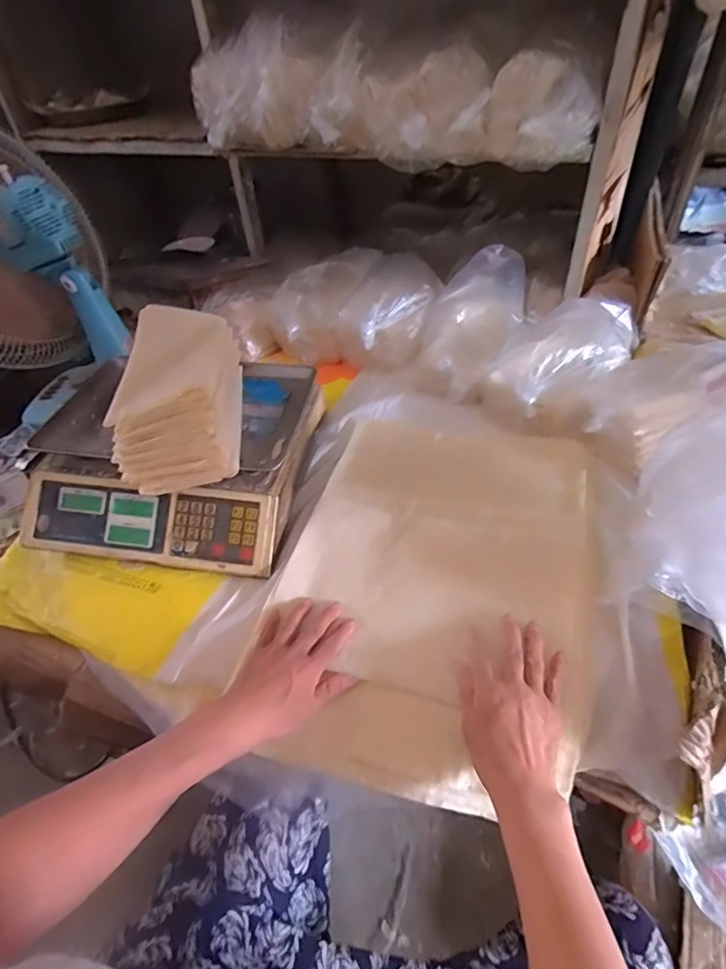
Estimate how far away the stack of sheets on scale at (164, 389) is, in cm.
60.2
